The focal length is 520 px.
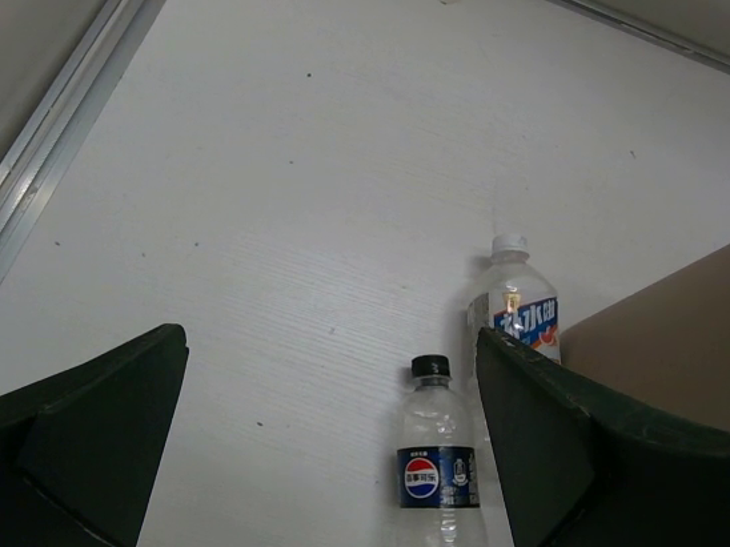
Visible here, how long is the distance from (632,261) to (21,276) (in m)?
0.546

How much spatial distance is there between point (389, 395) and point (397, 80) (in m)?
0.315

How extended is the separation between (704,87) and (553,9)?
0.200 m

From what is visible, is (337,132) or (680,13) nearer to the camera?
(337,132)

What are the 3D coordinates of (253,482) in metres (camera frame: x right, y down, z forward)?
(-0.083, 0.156, 0.385)

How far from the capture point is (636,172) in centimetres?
56.0

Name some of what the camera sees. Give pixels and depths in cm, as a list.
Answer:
- aluminium rail (51,155): 45.1 cm

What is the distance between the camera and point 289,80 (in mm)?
507

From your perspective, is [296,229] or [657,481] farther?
[296,229]

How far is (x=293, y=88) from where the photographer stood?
0.505m

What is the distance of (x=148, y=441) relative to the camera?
12.2 centimetres

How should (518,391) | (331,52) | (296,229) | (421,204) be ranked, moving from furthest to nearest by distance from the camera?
(331,52) > (421,204) > (296,229) > (518,391)

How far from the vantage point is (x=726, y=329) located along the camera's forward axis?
0.901 ft

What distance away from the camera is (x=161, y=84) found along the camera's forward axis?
47.8cm

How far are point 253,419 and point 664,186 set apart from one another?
1.573 feet

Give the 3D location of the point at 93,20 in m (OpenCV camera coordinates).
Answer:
(-0.275, -0.257, 0.519)

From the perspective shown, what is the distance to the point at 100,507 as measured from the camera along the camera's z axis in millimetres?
99

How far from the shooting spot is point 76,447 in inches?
3.56
